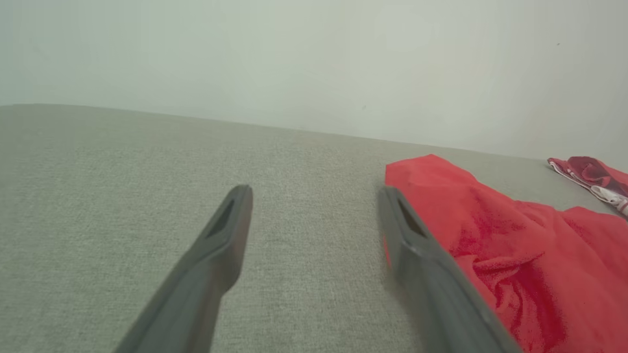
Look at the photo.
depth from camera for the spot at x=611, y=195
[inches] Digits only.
18.2

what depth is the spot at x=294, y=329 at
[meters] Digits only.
0.193

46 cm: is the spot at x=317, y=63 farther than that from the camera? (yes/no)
yes

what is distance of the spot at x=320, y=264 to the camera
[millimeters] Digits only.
237

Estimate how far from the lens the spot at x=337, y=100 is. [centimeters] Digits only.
65.0

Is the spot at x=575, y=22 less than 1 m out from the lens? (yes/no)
yes

